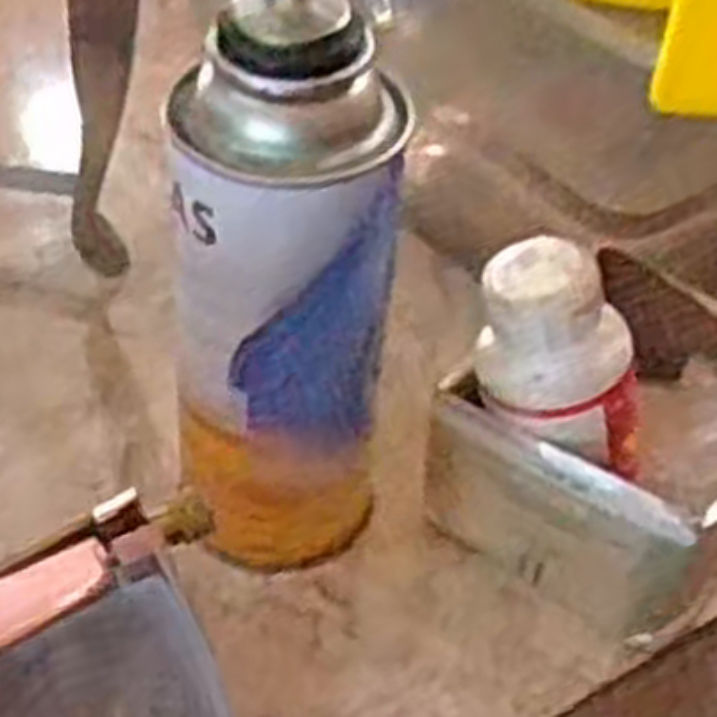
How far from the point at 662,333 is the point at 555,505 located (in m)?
0.086

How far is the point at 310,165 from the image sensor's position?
0.377 metres

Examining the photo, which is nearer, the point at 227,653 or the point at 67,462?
the point at 227,653

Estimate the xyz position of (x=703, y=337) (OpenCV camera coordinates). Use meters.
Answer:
(0.115, -0.007, 0.484)

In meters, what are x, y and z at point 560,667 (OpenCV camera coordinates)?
(0.064, 0.099, 0.453)

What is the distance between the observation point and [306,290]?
1.305ft

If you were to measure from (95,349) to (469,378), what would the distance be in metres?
0.171

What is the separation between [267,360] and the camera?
1.344ft

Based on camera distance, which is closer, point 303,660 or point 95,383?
point 303,660

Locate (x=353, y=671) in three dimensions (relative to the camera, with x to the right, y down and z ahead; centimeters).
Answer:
(-0.2, 9.9, 44.7)

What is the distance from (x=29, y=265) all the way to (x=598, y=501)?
0.869 feet

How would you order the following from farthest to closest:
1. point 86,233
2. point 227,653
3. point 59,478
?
point 86,233
point 59,478
point 227,653

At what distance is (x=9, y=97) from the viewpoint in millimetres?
664

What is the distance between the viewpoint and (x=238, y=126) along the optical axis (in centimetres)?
37.6

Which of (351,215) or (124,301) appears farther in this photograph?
(124,301)

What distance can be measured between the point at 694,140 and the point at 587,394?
0.509ft

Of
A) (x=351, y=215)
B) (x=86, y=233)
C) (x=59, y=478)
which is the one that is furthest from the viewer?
(x=86, y=233)

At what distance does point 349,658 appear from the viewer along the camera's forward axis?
1.477 ft

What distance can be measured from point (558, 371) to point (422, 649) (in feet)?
0.336

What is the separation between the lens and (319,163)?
1.235 feet

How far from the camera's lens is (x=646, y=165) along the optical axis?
54.1 cm

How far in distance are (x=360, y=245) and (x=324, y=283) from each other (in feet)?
0.047

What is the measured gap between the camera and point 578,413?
0.426m
